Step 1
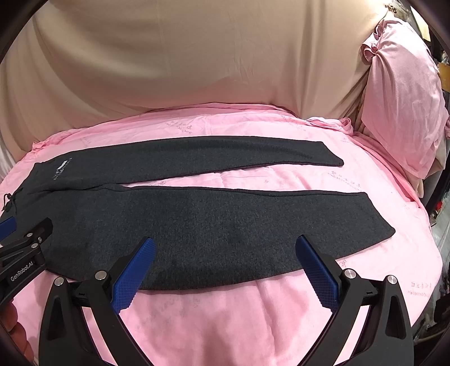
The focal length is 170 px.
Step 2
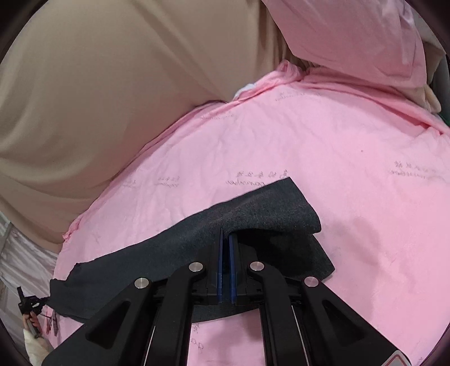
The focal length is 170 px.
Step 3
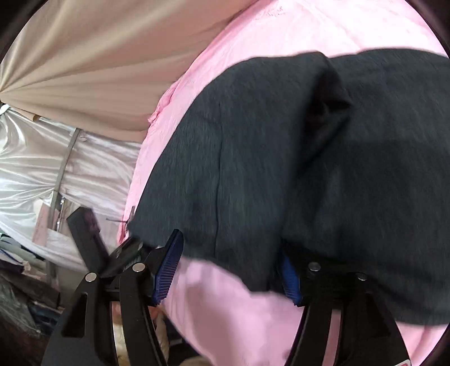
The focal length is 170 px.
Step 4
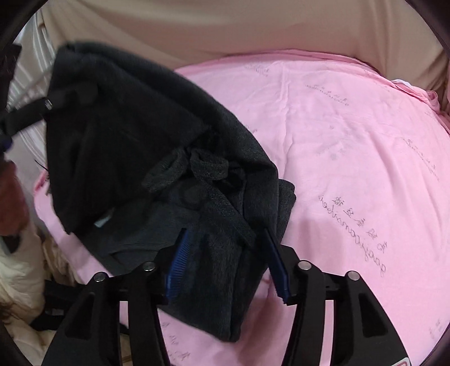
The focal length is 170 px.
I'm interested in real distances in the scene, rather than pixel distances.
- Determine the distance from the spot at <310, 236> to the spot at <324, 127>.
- approximately 0.169 metres
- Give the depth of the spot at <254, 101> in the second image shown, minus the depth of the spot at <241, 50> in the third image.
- 0.103 metres
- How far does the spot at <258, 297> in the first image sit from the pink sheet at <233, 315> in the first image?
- approximately 0.032 metres
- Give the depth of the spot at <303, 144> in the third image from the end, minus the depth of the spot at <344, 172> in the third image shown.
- 0.138 metres
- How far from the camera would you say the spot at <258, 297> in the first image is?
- approximately 0.151 metres
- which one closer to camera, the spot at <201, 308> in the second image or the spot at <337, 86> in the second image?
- the spot at <201, 308> in the second image
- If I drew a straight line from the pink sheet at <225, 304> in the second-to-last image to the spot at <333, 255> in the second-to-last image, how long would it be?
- approximately 0.111 metres
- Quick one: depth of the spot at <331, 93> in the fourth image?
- approximately 0.261 metres
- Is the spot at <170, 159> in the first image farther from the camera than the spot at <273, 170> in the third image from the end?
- yes
